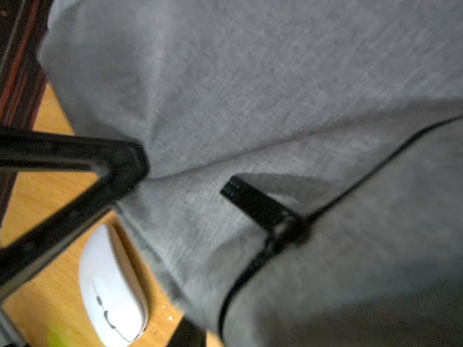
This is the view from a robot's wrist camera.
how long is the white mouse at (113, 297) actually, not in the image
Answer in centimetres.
about 10.1 cm
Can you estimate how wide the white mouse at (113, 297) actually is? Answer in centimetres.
about 5.6 cm
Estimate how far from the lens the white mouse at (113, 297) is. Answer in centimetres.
about 19.7 cm
